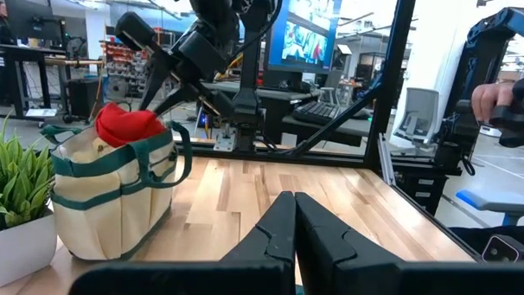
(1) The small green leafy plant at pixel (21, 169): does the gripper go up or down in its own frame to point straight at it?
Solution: Down
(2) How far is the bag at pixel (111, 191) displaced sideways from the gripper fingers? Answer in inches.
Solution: Left 7.1 inches
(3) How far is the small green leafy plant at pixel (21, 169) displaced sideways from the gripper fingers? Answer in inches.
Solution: Left 10.5 inches
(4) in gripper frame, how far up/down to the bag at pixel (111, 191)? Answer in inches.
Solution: Down 3.3 inches
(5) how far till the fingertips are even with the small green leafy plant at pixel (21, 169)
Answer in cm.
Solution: 16.7 centimetres
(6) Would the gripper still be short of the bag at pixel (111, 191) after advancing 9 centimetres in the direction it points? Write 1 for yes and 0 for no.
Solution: 1
